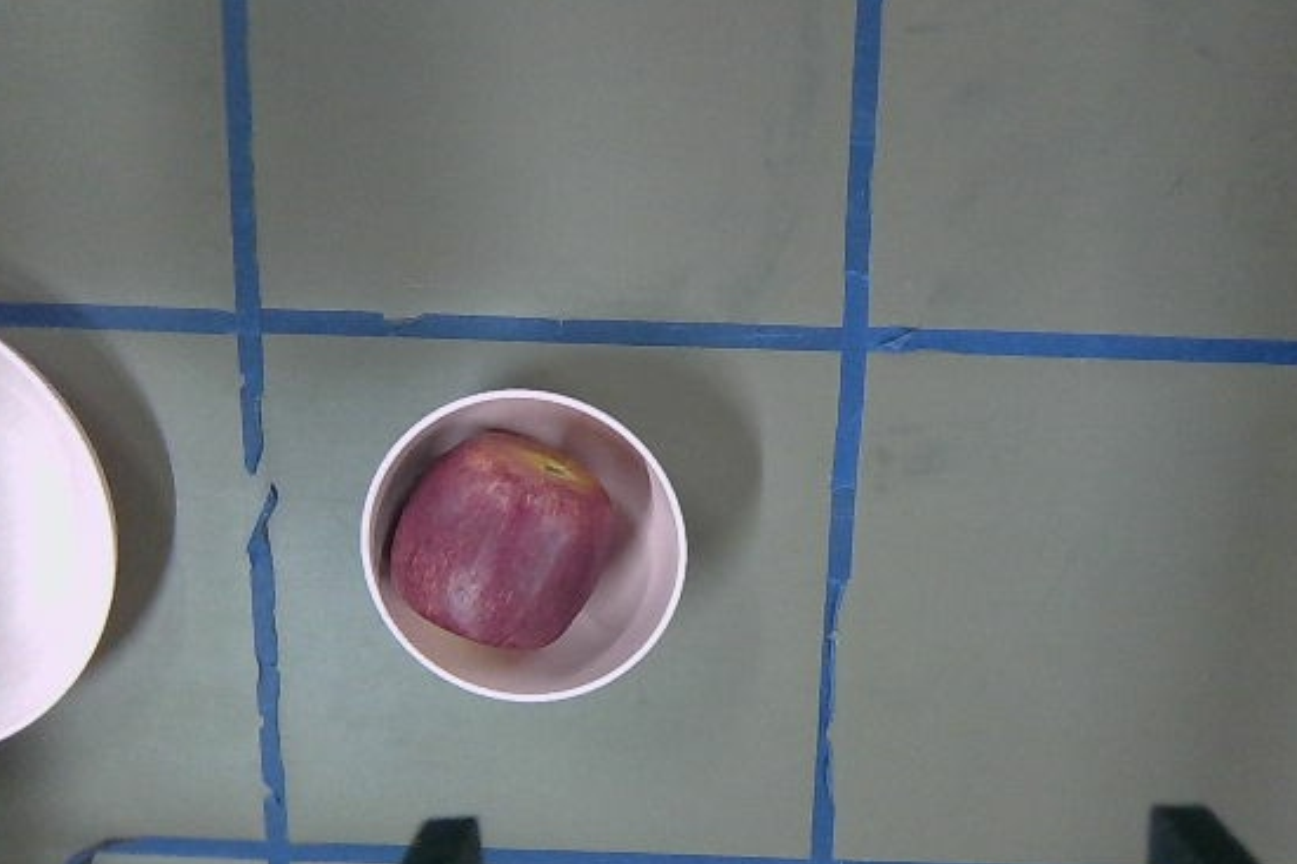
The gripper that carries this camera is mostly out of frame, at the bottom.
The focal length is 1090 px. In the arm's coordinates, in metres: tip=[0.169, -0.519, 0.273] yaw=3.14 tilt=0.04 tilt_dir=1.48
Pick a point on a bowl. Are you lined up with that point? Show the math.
Bowl: at (624, 615)
Spot straight below the gripper: (764, 480)
Offset right in the image: about -0.058 m
Offset up in the image: about -0.050 m
Image right, in the arm's axes = (cos(yaw), sin(yaw)) = (cos(3.14), sin(3.14)) = (-1.000, 0.002)
Image up, in the arm's axes = (-sin(yaw), cos(yaw)) = (-0.002, -1.000)
Move = offset right * image right + offset up * image up = -0.058 * (-1.000, 0.002) + (-0.050) * (-0.002, -1.000) = (0.058, 0.050) m
Target = tip + move = (0.169, -0.519) + (0.058, 0.050) = (0.227, -0.469) m
Length of the move = sqrt(0.058^2 + 0.050^2) = 0.077 m
Lined up (within 0.02 m)? 0.077 >= 0.02, so no
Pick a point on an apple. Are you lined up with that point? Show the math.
Apple: at (500, 547)
Spot straight below the gripper: (764, 480)
Offset right in the image: about -0.098 m
Offset up in the image: about -0.012 m
Image right, in the arm's axes = (cos(yaw), sin(yaw)) = (cos(3.14), sin(3.14)) = (-1.000, 0.002)
Image up, in the arm's axes = (-sin(yaw), cos(yaw)) = (-0.002, -1.000)
Move = offset right * image right + offset up * image up = -0.098 * (-1.000, 0.002) + (-0.012) * (-0.002, -1.000) = (0.098, 0.012) m
Target = tip + move = (0.169, -0.519) + (0.098, 0.012) = (0.267, -0.507) m
Length of the move = sqrt(0.098^2 + 0.012^2) = 0.099 m
Lined up (within 0.02 m)? 0.099 >= 0.02, so no
